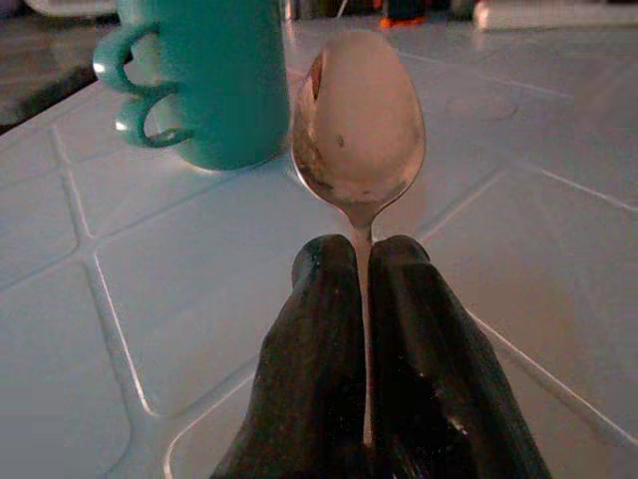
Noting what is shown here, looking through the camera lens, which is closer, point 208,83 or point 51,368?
point 51,368

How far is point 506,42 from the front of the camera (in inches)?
16.38

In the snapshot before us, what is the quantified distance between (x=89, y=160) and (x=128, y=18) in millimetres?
120

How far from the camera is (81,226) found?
7.96 inches

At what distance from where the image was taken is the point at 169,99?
0.646ft

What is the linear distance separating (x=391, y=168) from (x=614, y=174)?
15.0cm

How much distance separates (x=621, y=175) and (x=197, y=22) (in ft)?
0.70

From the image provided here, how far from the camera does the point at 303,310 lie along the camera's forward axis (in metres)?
0.07

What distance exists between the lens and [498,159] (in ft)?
0.73

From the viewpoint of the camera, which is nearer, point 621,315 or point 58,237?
point 621,315

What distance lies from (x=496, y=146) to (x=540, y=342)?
0.14 m

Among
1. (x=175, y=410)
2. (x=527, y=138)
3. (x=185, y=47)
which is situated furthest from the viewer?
(x=527, y=138)

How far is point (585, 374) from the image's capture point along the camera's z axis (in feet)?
0.38

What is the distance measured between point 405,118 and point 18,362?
5.94 inches

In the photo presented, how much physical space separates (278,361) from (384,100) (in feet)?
0.29

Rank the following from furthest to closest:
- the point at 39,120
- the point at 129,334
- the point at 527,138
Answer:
the point at 39,120 → the point at 527,138 → the point at 129,334

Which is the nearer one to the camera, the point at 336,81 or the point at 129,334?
the point at 336,81

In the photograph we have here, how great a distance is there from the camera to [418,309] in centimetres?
6.7

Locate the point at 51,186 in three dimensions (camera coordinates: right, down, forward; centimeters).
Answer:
(-15.8, -2.8, 24.0)

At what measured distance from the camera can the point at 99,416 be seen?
11.9cm

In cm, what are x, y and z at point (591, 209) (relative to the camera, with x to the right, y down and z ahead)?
(12.3, -1.1, 18.1)

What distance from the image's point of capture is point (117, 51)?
6.62 inches

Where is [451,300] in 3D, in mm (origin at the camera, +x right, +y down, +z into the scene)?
(23, 12, 70)
